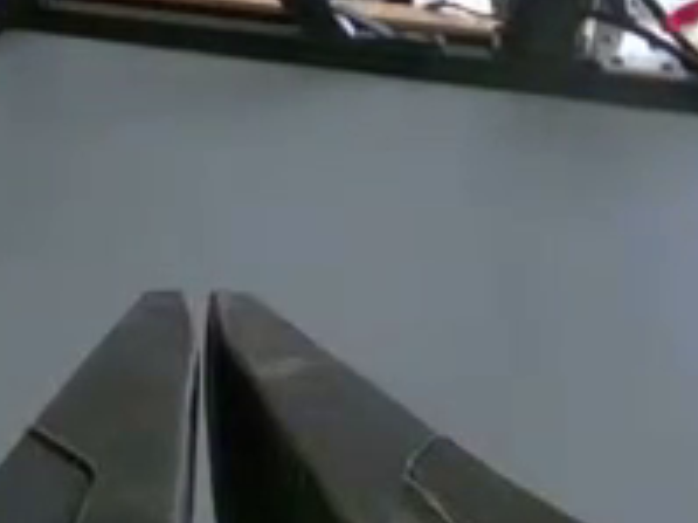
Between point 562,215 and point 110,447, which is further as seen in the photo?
point 562,215

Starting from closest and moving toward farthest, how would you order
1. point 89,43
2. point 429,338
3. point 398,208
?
point 429,338, point 398,208, point 89,43

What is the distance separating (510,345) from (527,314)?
28mm

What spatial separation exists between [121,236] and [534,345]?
17.3 centimetres

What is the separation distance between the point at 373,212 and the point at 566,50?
0.26 meters

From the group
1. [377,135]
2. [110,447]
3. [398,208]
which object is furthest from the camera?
[377,135]

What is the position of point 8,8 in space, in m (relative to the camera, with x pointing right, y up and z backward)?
(-0.230, 0.172, -0.754)

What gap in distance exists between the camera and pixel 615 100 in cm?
74.3

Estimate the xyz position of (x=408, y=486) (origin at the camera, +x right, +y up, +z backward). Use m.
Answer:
(0.003, -0.014, -0.074)

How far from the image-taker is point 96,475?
0.233 feet

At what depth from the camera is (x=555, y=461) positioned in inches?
15.70

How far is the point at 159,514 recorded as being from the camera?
0.07 metres

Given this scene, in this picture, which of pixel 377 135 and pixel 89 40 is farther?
pixel 89 40

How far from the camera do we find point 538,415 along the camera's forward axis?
0.42 metres

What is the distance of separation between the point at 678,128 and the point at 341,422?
2.121 feet

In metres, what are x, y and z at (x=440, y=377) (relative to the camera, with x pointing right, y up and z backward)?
(0.030, -0.040, -0.430)

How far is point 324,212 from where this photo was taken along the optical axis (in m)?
0.54

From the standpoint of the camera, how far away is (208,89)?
680 mm

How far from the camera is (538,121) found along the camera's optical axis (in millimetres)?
684

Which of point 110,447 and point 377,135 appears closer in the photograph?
point 110,447

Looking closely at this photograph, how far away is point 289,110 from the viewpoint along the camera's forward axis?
662mm
